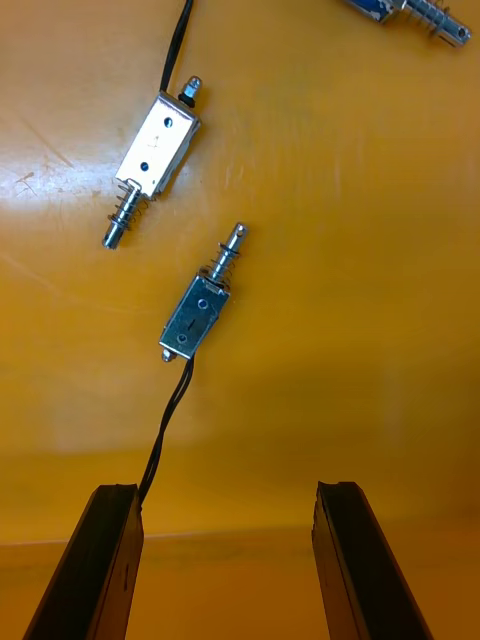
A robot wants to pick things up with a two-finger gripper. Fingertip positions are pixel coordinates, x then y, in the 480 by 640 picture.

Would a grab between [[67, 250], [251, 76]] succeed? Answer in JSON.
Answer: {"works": true}

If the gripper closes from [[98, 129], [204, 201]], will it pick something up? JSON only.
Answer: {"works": true}

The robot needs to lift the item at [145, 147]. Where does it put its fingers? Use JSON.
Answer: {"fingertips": [[104, 138], [199, 196]]}

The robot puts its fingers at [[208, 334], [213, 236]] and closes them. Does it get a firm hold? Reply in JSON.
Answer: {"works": false, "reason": "too_narrow"}

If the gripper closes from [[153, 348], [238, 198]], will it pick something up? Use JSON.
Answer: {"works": false, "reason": "blocked"}

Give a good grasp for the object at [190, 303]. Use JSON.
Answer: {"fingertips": [[167, 260], [252, 314]]}

